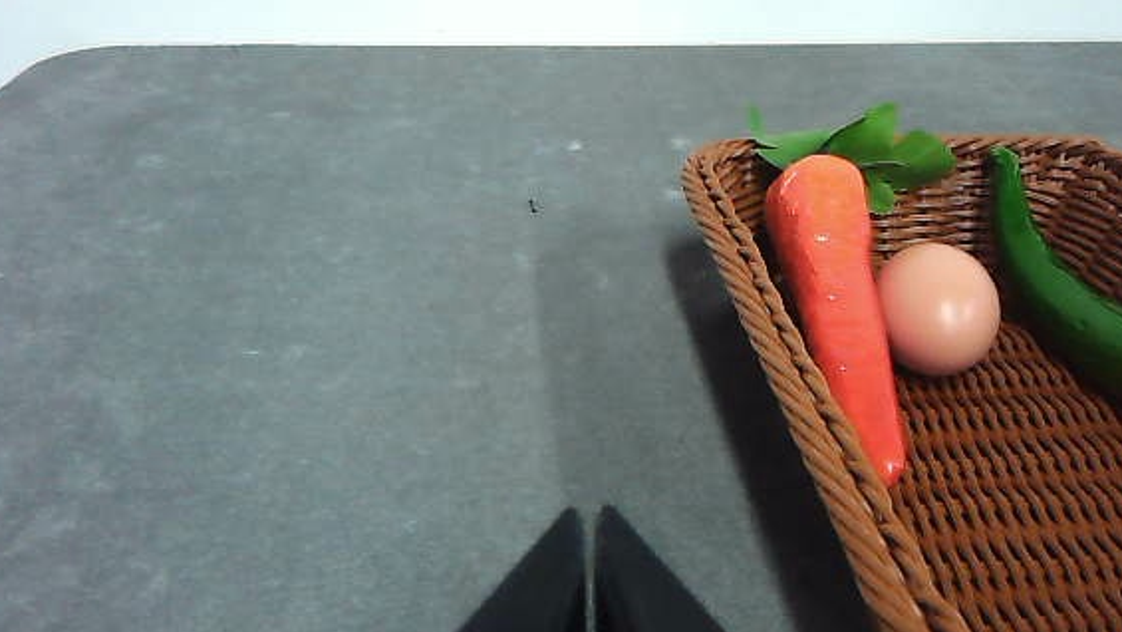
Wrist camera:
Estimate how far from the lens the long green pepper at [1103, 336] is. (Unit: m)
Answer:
0.322 m
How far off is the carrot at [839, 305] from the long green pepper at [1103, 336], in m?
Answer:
0.097 m
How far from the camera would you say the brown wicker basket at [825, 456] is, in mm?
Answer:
222 mm
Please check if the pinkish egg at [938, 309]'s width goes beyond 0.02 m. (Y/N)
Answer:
Y
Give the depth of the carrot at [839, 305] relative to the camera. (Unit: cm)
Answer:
31.1 cm
